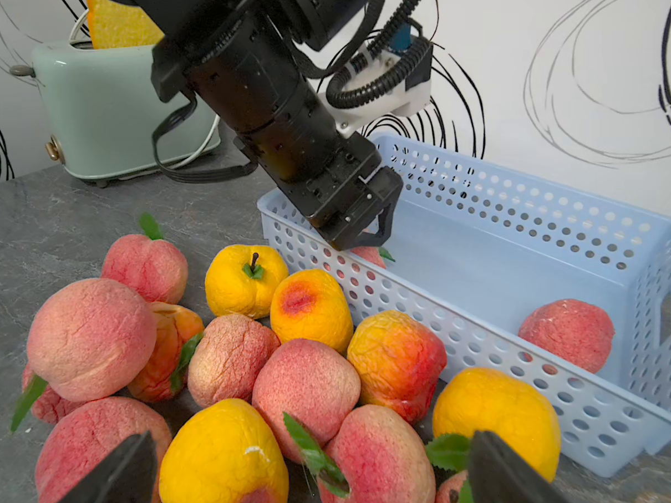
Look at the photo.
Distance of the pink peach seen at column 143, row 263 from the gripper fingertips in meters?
Distance from the claw tips to the pink peach seen at column 143, row 263 is estimated at 0.268 m.
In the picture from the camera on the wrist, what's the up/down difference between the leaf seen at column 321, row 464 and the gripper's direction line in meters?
According to the wrist camera, the leaf seen at column 321, row 464 sits relative to the claw's center line at 0.107 m down.
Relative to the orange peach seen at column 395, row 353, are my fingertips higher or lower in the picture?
The fingertips are lower in the picture.
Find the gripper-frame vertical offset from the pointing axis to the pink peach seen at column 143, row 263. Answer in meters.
The up/down offset of the pink peach seen at column 143, row 263 from the tool axis, in the gripper's frame, is 0.073 m down.
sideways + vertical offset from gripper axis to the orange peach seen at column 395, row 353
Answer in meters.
Aligning the claw with the orange peach seen at column 395, row 353 in the gripper frame takes 0.054 m right and 0.088 m down.
